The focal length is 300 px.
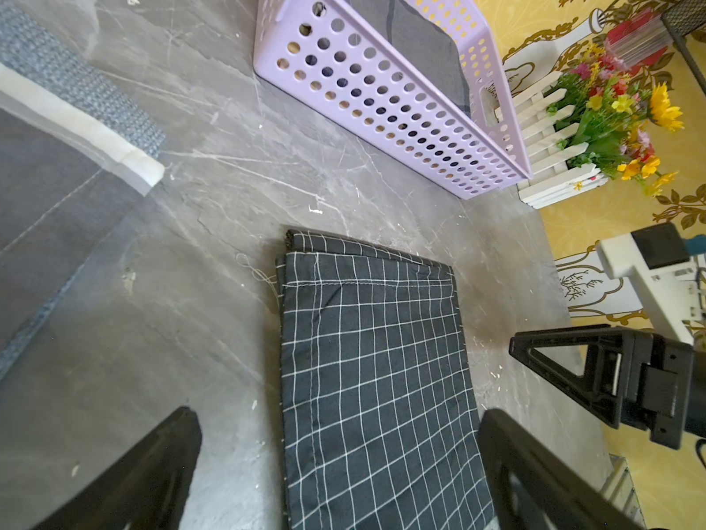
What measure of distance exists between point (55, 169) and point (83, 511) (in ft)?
0.40

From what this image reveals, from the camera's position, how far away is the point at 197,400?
14.2 centimetres

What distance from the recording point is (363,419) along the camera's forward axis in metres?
0.20

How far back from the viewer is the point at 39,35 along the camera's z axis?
12.2 cm

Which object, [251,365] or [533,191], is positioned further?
[533,191]

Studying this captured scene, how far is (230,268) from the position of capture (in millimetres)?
170

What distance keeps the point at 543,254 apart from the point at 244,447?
2.088 ft

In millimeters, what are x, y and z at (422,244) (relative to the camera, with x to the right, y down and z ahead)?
(72, -21, 320)

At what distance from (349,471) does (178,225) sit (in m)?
0.17

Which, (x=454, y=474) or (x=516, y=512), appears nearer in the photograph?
(x=516, y=512)

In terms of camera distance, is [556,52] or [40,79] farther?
[556,52]

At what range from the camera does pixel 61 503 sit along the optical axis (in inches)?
4.09

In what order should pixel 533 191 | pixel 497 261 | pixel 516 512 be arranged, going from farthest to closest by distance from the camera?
pixel 533 191
pixel 497 261
pixel 516 512

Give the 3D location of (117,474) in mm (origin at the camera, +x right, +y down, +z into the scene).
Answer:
(-55, 46, 67)

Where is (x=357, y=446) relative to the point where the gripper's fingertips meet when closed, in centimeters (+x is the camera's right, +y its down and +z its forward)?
(0.8, 6.1, 9.7)

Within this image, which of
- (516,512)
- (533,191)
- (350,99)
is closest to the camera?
(516,512)

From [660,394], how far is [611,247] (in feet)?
0.35

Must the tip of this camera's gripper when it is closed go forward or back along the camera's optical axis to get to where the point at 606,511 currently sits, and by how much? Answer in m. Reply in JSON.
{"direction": "back", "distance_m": 0.035}

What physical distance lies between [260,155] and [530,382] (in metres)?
0.43

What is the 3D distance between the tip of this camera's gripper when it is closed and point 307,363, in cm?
8.7

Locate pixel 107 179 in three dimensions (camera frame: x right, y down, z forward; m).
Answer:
(-0.110, -0.036, 0.124)

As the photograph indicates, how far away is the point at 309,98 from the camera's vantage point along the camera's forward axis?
23.9 cm

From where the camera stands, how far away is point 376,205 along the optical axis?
28.3 cm

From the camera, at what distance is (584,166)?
0.53 m

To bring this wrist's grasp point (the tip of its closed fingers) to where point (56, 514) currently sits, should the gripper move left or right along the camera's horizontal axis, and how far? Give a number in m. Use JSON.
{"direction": "left", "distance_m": 0.054}

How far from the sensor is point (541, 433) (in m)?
0.40

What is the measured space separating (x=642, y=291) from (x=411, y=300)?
0.18 metres
